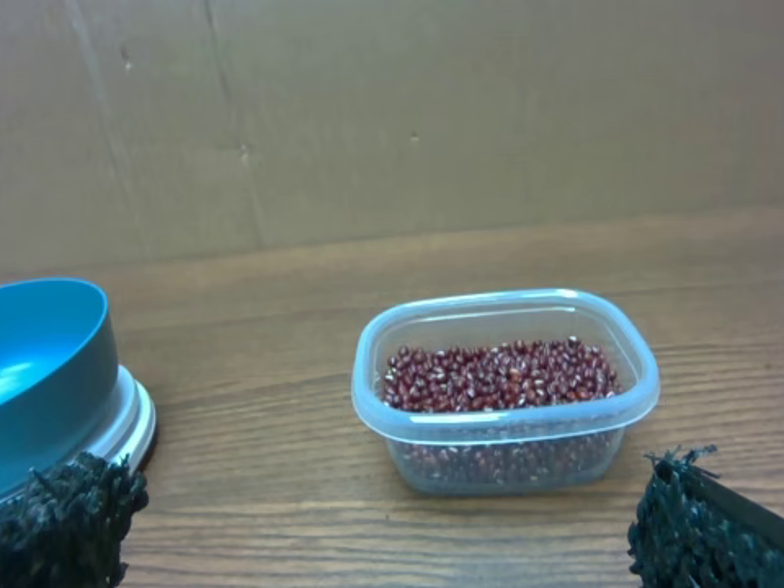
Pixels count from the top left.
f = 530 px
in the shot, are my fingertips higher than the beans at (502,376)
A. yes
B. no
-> B.
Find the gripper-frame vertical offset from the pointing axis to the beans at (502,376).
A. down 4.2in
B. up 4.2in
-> A.
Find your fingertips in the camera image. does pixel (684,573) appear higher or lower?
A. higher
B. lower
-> B.
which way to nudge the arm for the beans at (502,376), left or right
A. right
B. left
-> A.
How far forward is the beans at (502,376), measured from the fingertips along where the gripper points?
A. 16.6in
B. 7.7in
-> B.
